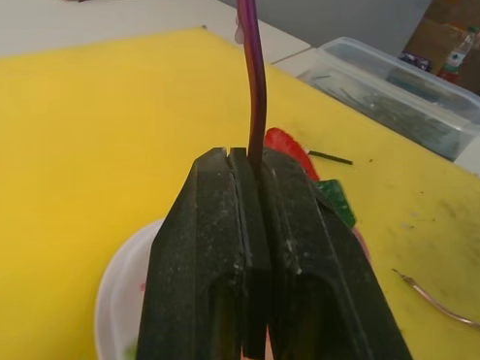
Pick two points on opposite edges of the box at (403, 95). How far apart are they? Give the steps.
Real size ~ 20.1 cm
Edge pixels: (316, 50), (477, 135)
Apparent size = sqrt((477 - 316)**2 + (135 - 50)**2) = 182 px
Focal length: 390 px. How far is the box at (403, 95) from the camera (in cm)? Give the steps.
Depth = focal length * real size / apparent size = 390 * 20.1 / 182 = 43.1 cm
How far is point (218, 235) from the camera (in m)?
0.060
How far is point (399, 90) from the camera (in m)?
0.437
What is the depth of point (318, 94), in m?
0.463
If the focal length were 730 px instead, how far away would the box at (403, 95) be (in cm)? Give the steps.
Depth = focal length * real size / apparent size = 730 * 20.1 / 182 = 80.6 cm
